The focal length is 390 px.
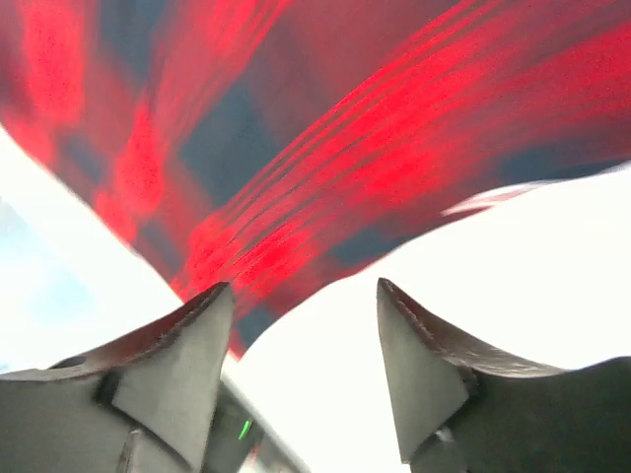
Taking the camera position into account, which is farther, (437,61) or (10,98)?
(10,98)

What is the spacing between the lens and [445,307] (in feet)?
0.672

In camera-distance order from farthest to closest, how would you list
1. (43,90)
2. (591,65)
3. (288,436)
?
1. (288,436)
2. (43,90)
3. (591,65)

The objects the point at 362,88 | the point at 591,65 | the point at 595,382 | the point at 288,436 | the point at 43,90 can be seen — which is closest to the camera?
the point at 595,382

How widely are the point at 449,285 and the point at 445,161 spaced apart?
0.220ft

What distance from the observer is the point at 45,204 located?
13.90 inches

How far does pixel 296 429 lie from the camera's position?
37.4 cm

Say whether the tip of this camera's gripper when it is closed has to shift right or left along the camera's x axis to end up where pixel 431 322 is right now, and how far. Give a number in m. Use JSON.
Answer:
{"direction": "right", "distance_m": 0.034}

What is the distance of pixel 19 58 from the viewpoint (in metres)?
0.254

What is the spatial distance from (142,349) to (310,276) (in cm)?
16.2

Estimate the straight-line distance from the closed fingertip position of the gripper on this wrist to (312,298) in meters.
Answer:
0.104

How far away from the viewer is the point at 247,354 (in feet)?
1.090

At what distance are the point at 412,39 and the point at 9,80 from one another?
28.8 centimetres

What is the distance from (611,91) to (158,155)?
0.750ft

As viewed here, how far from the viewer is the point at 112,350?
0.083m

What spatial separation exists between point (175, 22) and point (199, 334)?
15.6cm

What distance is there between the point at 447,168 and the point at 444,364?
0.371 feet

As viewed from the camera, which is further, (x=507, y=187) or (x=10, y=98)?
(x=10, y=98)

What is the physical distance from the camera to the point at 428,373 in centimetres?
7.7

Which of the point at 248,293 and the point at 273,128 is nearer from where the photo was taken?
the point at 273,128

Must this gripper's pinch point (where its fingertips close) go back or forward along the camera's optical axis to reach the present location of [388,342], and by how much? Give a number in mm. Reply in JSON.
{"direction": "back", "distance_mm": 31}

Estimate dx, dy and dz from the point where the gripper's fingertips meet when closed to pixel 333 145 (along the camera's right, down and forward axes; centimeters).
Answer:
(1.3, -6.3, 3.4)

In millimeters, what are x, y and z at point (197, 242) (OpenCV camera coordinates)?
(-85, 4, 275)

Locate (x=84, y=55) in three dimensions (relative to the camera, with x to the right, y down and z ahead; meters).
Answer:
(-0.136, -0.106, 0.225)

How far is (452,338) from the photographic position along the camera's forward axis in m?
0.087

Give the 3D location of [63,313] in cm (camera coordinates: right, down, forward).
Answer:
(-32.0, 9.7, 48.5)

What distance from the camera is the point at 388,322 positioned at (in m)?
0.119
